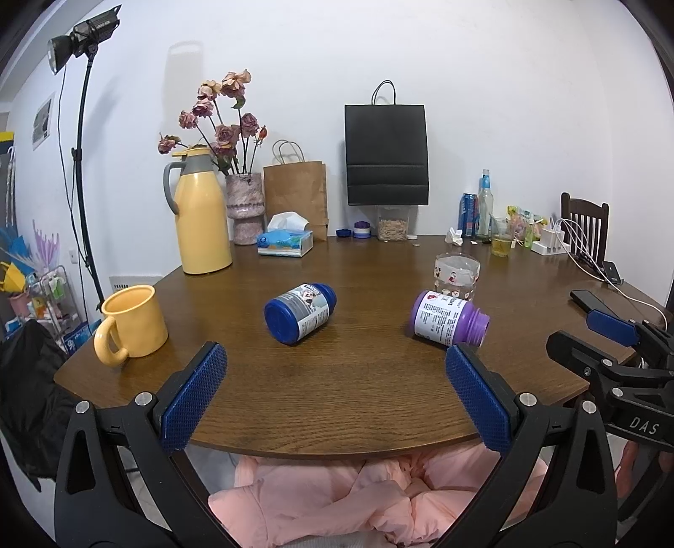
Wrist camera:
The estimated depth of point (278, 372) from the camera is 28.2 centimeters.
Point (153, 339) and point (345, 390) differ in depth, and the closer of them is point (345, 390).
Point (345, 390) lies at a distance from point (130, 366) of about 29.5 centimeters.
The 3D distance between point (149, 361) and point (278, 372) comes to 19.1 centimeters.
Looking through the camera, point (541, 237) is about 70.0 centimeters away.
The camera sees point (130, 366) at a depth of 25.8 centimeters.
Point (214, 61) sits 68.4 centimeters from the camera.
